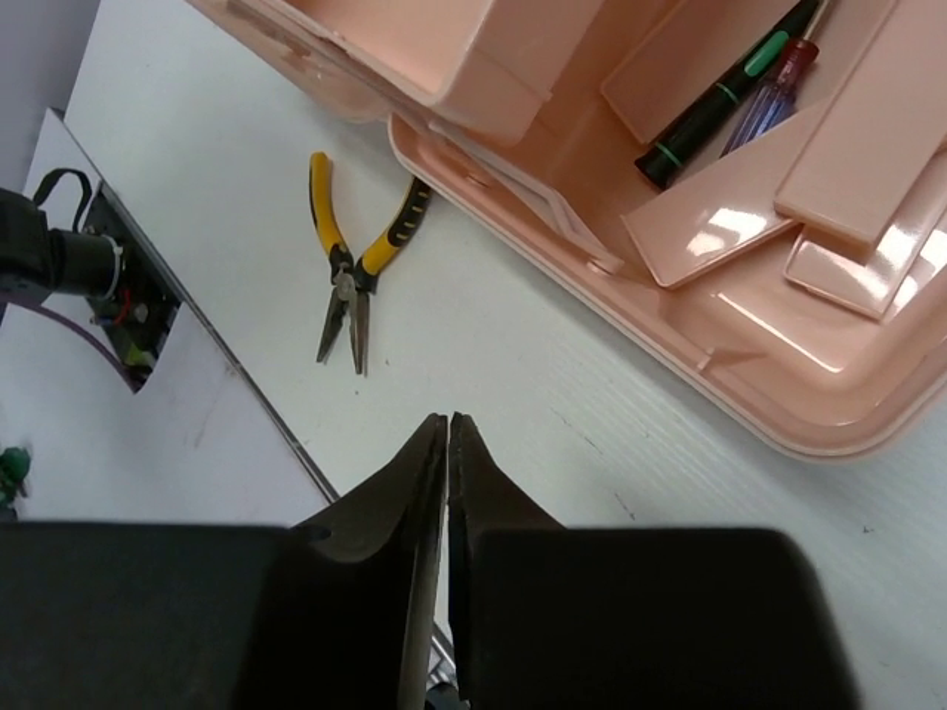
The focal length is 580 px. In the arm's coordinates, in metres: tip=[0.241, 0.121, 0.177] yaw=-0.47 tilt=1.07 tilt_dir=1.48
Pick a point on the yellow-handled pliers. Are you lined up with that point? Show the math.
Yellow-handled pliers: pixel (352, 277)
Going straight down, the gripper lands at: (649, 417)
Gap right in the image ~ -0.196 m
Gap up in the image ~ 0.091 m
Image right, in the arm's axes = (cos(yaw), sin(yaw)) = (cos(-0.47), sin(-0.47)) = (0.892, -0.453)
Image up, in the arm's axes = (-sin(yaw), cos(yaw)) = (0.453, 0.892)
Move = gap right * image right + gap up * image up = -0.196 * (0.892, -0.453) + 0.091 * (0.453, 0.892) = (-0.134, 0.170) m
Target = tip + move = (0.241, 0.121) + (-0.134, 0.170) = (0.107, 0.291) m
Distance to move = sqrt((-0.134)**2 + 0.170**2) = 0.216 m
Lined up (within 0.02 m)? 0.216 >= 0.02, so no
